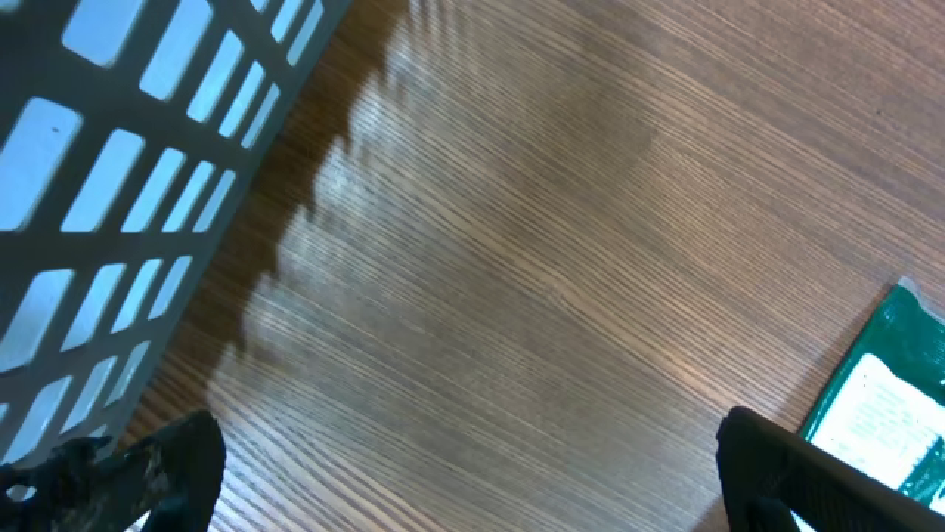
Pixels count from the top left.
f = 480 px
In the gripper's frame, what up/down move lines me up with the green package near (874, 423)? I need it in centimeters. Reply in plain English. It's 10 cm down in the gripper's frame.
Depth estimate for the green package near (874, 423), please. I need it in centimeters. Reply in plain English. 24 cm.
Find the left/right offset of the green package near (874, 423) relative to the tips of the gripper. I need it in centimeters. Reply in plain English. Estimate: 20 cm to the right.
